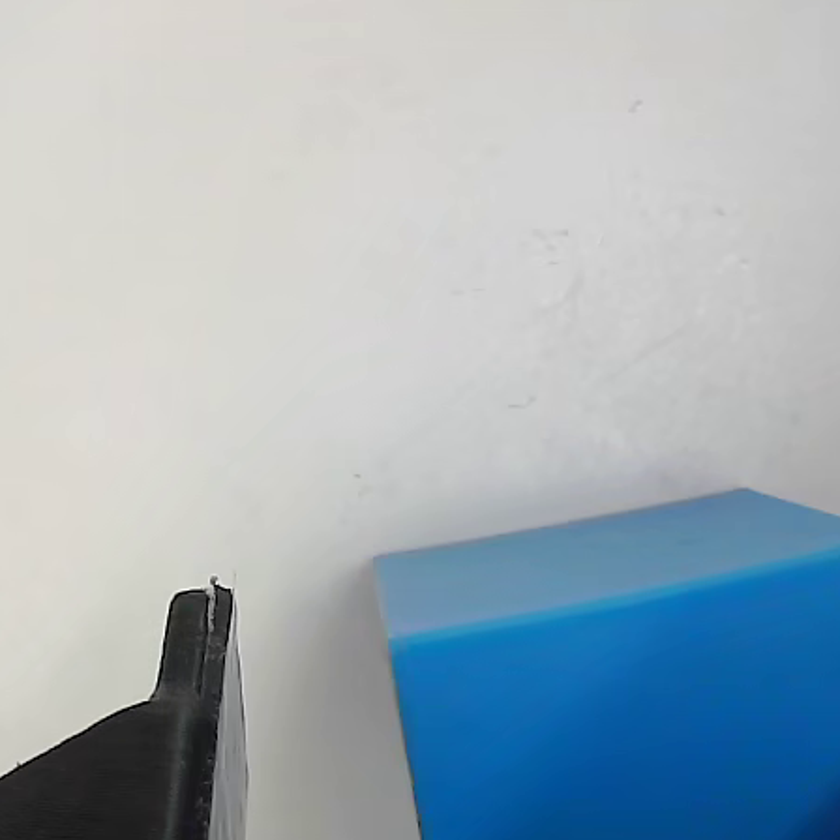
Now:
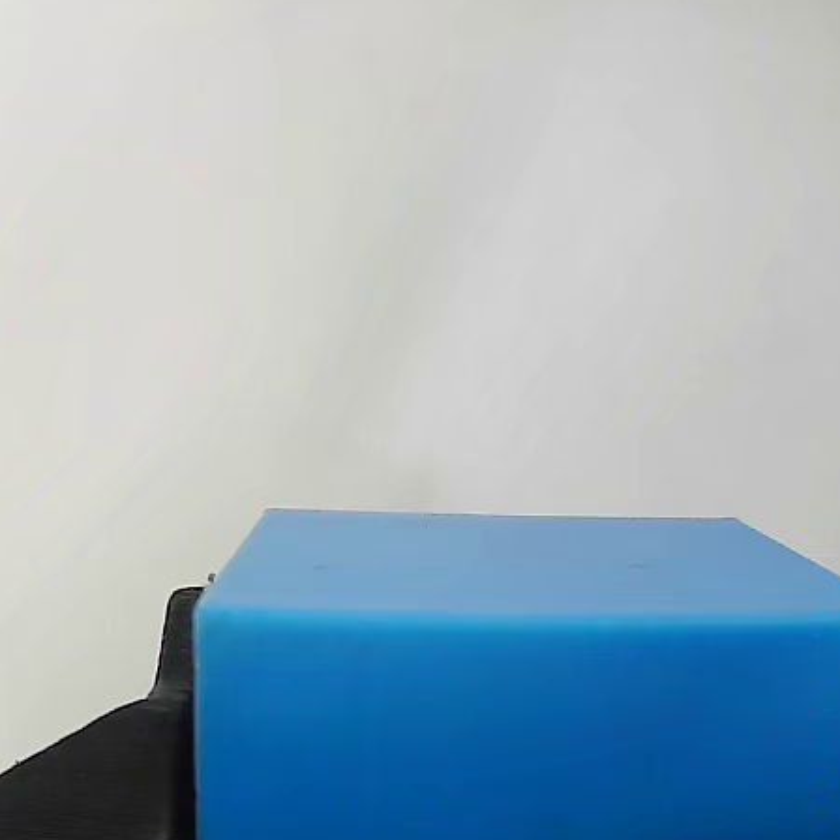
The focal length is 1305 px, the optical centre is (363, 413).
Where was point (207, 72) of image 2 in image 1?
out of view
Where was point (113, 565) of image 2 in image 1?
[71, 278]
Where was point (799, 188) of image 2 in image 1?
out of view
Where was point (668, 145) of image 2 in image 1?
out of view
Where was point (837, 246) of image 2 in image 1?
out of view
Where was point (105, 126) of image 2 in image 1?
out of view
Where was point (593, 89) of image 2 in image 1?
out of view
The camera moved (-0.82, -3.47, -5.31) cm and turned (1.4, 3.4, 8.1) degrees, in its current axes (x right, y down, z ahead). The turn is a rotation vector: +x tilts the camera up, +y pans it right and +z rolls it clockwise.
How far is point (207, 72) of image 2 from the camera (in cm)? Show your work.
In image 1: out of view, so can't triangulate
Estimated depth ≈ 22.4 cm
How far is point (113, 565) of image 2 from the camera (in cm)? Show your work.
In image 1: (71, 278)
Lens distortion: too large to triangulate
Estimated depth ≈ 22.5 cm
